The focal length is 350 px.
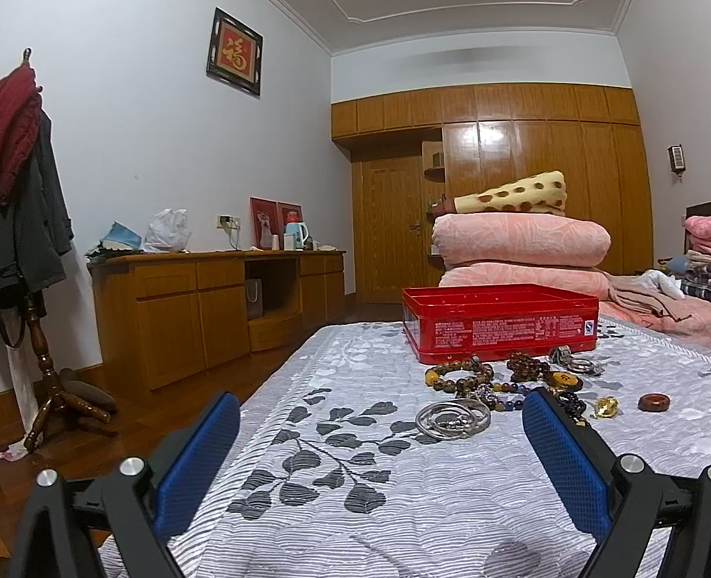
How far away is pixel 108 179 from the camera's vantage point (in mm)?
1521

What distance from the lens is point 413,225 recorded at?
4111 mm

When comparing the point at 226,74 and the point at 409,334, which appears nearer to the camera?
the point at 409,334

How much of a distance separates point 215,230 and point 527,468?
250.6 centimetres

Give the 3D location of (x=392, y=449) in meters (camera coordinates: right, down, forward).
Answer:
(0.023, 0.104, 0.210)

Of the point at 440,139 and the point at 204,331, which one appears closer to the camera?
the point at 204,331

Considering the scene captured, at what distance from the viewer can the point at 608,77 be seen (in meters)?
2.64

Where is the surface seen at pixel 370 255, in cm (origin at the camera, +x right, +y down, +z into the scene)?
(18.1, -41.4, 439.3)

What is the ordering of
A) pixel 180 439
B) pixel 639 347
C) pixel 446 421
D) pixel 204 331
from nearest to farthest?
pixel 180 439 < pixel 446 421 < pixel 639 347 < pixel 204 331

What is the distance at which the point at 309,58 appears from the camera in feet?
11.06

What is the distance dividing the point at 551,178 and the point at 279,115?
2665mm

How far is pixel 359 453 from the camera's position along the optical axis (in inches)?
8.28

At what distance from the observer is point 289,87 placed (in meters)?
3.09

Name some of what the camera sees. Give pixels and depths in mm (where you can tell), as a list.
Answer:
- coat stand [40,343]
- brown ring [653,403]
- open red tin box [499,322]: 380 mm
- wooden desk [210,294]: 1741 mm

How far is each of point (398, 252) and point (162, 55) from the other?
130.18 inches

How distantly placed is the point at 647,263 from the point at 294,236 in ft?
11.33

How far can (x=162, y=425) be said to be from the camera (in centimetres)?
119.7

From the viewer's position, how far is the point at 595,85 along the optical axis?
270.6 cm
